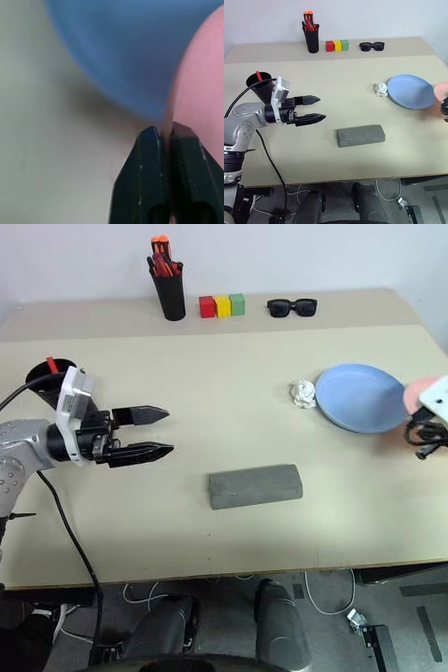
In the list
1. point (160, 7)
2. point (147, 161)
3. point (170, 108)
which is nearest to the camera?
point (147, 161)

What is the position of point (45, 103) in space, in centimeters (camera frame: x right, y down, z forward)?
(-4.2, -0.6, 15.5)

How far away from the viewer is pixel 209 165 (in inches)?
2.58

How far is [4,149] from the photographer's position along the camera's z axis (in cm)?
14.5

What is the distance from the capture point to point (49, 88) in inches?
6.12

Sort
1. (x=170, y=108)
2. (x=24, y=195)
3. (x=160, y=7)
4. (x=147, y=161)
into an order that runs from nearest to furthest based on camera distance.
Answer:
(x=147, y=161)
(x=170, y=108)
(x=24, y=195)
(x=160, y=7)

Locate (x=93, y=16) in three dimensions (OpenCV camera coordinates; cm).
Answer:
(-1.3, -6.7, 16.2)

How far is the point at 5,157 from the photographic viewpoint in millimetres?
145

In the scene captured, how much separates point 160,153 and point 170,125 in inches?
0.66

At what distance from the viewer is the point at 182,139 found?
0.073m

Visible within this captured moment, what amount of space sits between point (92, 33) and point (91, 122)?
0.062m

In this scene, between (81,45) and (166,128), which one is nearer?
(166,128)

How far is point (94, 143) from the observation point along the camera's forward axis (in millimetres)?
161

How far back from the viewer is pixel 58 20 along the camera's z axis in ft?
0.489

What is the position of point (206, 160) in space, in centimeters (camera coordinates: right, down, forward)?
(2.9, 1.5, 6.7)

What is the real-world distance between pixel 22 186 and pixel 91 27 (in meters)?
0.113

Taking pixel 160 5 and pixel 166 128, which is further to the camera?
pixel 160 5

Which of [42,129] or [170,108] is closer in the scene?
[170,108]

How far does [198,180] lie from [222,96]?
3.32 inches

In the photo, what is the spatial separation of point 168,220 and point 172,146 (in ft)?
0.076

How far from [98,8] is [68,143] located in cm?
9.7

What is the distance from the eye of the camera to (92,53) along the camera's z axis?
0.158 metres

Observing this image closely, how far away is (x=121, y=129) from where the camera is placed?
0.545 feet
